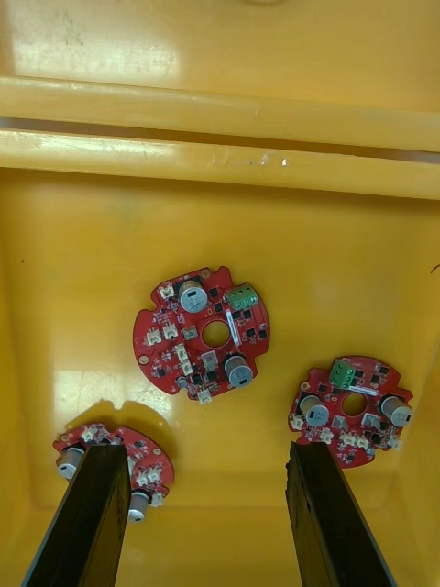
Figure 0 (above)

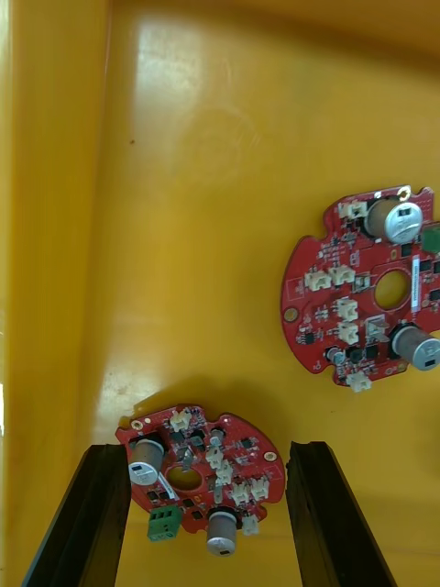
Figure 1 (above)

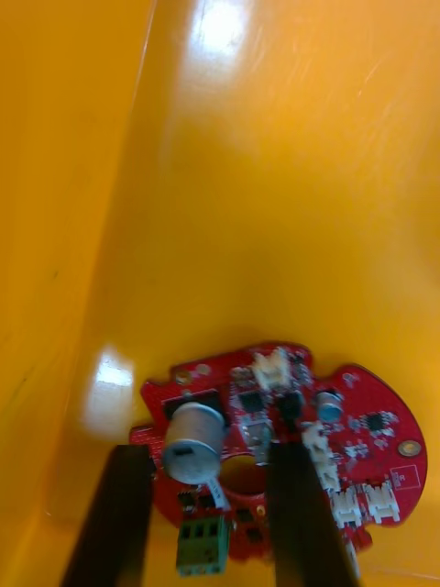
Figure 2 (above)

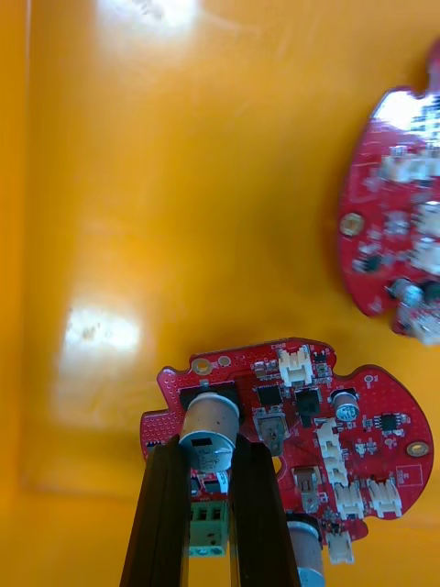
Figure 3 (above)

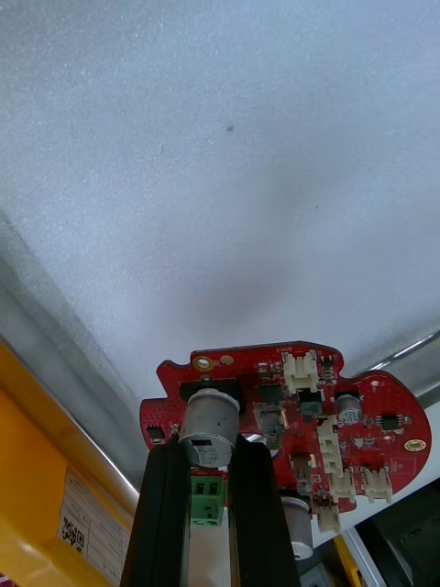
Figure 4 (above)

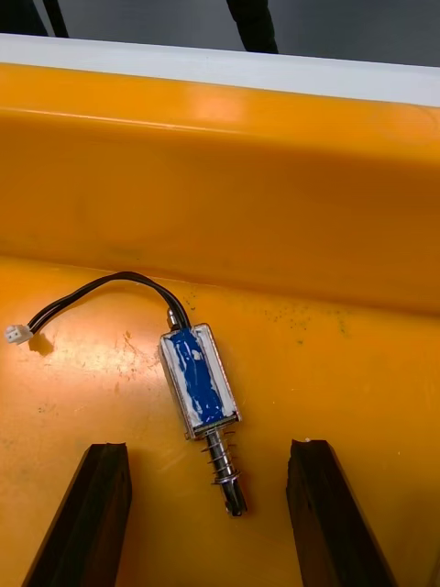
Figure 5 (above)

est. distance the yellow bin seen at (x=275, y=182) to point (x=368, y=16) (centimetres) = 147
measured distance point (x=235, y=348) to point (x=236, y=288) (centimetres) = 2
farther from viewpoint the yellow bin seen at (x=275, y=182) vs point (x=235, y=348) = point (x=235, y=348)
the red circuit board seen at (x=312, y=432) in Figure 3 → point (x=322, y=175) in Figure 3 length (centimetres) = 8
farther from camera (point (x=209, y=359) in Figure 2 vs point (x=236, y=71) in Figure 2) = point (x=209, y=359) in Figure 2
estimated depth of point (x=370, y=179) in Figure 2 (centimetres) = 9
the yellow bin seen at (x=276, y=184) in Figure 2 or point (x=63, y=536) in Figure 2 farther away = point (x=63, y=536) in Figure 2
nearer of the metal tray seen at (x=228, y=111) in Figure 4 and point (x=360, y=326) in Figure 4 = metal tray seen at (x=228, y=111) in Figure 4
